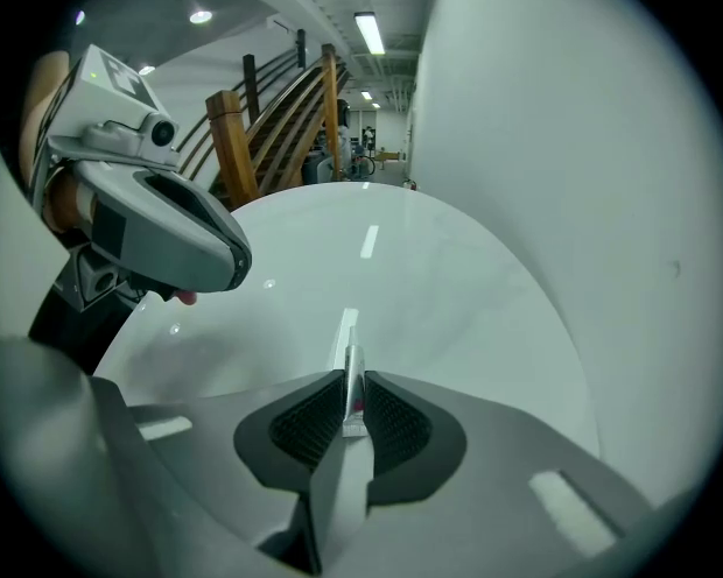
In this picture, how far from the camera is the spot at pixel (x=237, y=191), in cm? Use a full sentence. The depth at the spot at pixel (x=237, y=191) is 96.1 centimetres.
Give me the depth of the spot at pixel (x=427, y=349). (in cm) Use a full sentence. The depth of the spot at pixel (x=427, y=349) is 12.5 centimetres.
farther from camera: the spot at pixel (x=324, y=321) or the spot at pixel (x=330, y=435)? Use a full sentence. Between the spot at pixel (x=324, y=321) and the spot at pixel (x=330, y=435), the one lying at greater depth is the spot at pixel (x=324, y=321).
Depth of the spot at pixel (x=370, y=198) from the viewer, in cm? Use a full sentence. The estimated depth of the spot at pixel (x=370, y=198) from the camera is 35.5 centimetres.
Please tell me the depth of the spot at pixel (x=349, y=325) as seen from the camera. (in cm) Use a full sentence. The spot at pixel (x=349, y=325) appears at a camera distance of 14.0 centimetres.
What's the distance to the spot at pixel (x=365, y=272) from the camera position, in cm? Use a full sentence. Looking through the camera, the spot at pixel (x=365, y=272) is about 18.6 centimetres away.
